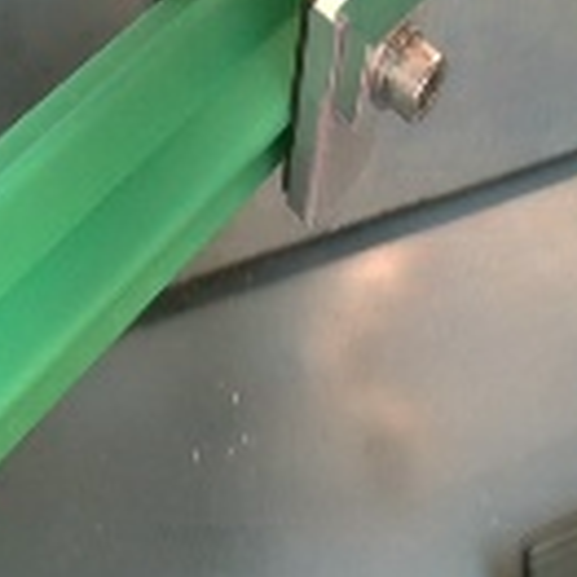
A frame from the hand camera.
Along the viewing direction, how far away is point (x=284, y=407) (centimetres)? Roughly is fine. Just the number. 28
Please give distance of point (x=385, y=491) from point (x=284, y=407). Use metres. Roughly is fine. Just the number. 0.05
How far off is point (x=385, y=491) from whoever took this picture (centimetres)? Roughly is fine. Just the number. 28
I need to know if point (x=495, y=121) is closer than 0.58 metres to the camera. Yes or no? Yes
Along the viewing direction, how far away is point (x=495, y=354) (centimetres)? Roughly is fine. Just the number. 31
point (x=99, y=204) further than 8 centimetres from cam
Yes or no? Yes
